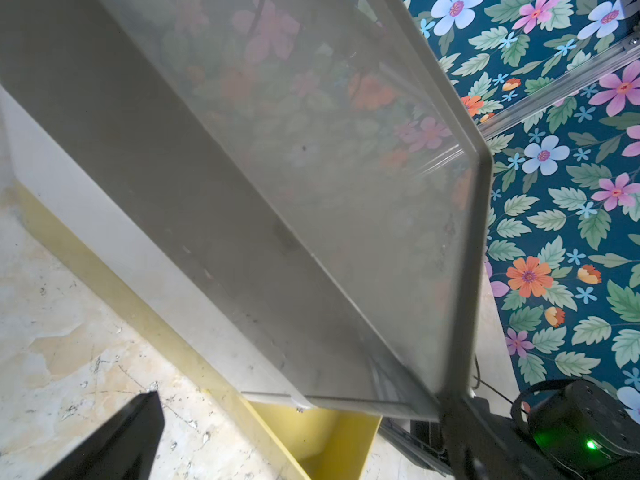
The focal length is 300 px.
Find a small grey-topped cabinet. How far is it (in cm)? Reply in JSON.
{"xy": [216, 162], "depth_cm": 7.9}
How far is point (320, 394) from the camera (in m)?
0.13
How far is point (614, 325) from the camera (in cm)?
58.6
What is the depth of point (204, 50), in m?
0.09
